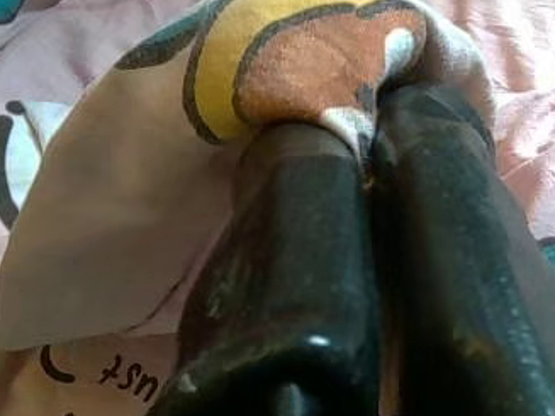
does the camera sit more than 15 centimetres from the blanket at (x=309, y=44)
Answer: no
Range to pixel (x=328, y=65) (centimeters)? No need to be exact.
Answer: 7 centimetres
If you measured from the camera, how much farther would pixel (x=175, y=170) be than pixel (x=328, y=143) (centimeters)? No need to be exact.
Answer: 3 centimetres
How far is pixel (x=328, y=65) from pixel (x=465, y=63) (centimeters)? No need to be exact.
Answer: 3 centimetres
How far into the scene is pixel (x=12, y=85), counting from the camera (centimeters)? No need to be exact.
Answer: 41 centimetres
